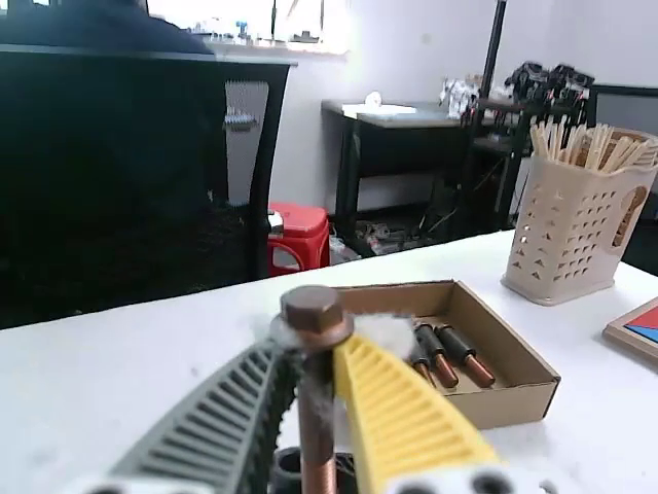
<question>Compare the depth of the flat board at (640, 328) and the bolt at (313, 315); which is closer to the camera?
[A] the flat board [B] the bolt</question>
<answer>B</answer>
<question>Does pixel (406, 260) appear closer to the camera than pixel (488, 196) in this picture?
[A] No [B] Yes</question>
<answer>B</answer>
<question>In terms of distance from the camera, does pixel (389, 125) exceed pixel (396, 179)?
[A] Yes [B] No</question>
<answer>B</answer>
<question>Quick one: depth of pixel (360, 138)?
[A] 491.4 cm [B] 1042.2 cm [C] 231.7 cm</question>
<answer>C</answer>
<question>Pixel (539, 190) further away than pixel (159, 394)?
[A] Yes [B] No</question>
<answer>A</answer>
